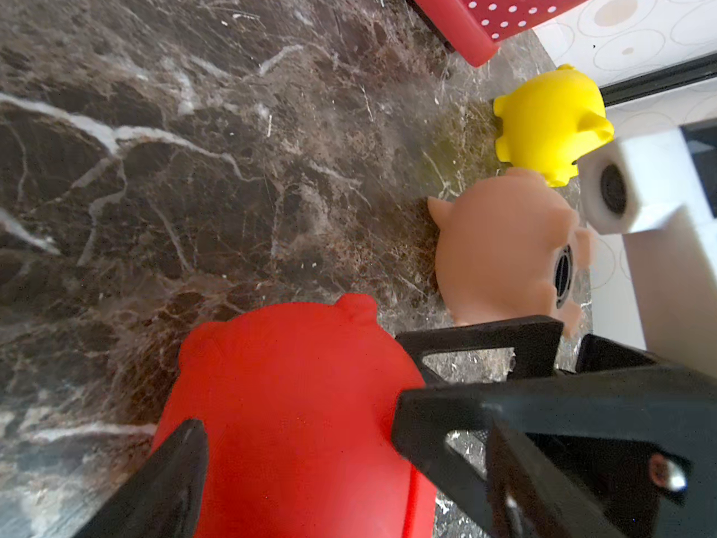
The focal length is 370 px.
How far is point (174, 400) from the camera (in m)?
0.120
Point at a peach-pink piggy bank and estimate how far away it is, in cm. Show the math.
Pixel: (497, 253)
Endpoints: (437, 242), (592, 255)
Span in pixels = √((592 - 437)² + (255 - 242)²) = 156 px
Real span ≈ 11.7 cm
Distance = focal length × real span / span in pixels = 370 × 11.7 / 156 = 27.8 cm
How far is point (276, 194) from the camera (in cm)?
21.2
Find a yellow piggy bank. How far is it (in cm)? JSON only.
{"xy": [550, 124], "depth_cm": 39.0}
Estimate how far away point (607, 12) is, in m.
0.606
